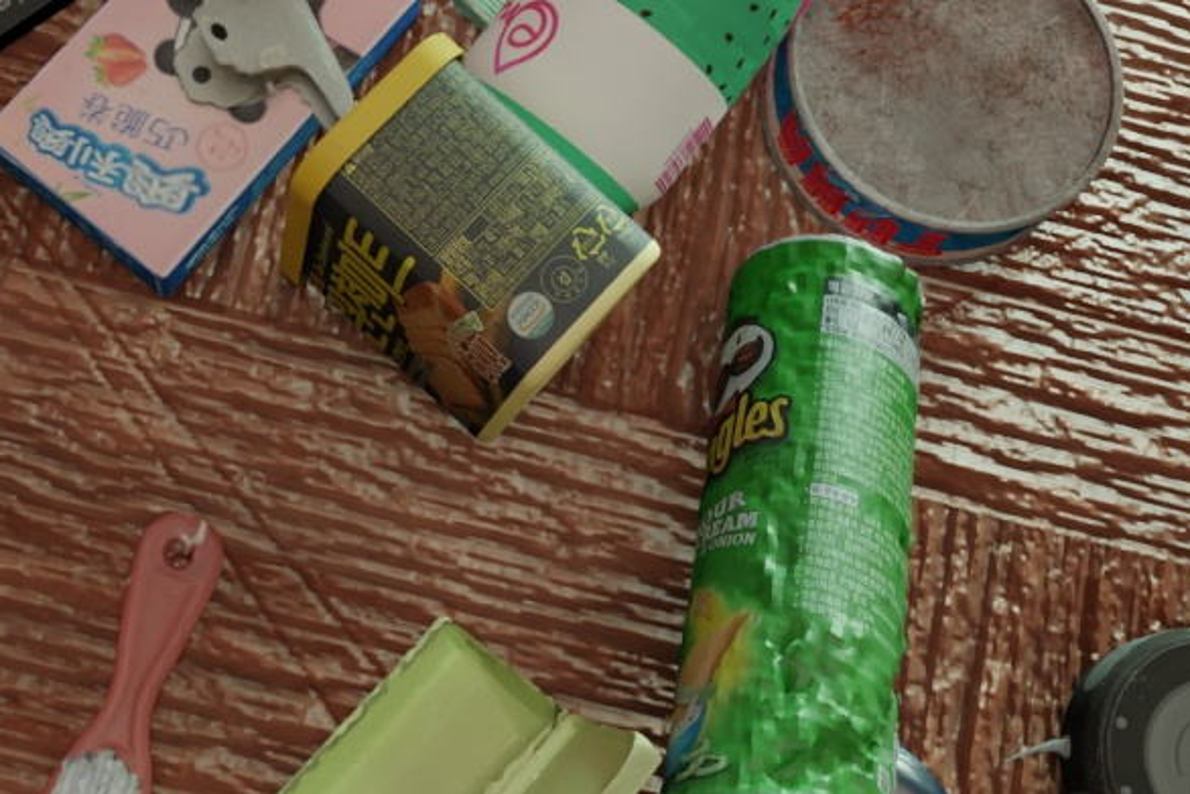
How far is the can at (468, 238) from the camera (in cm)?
63.7
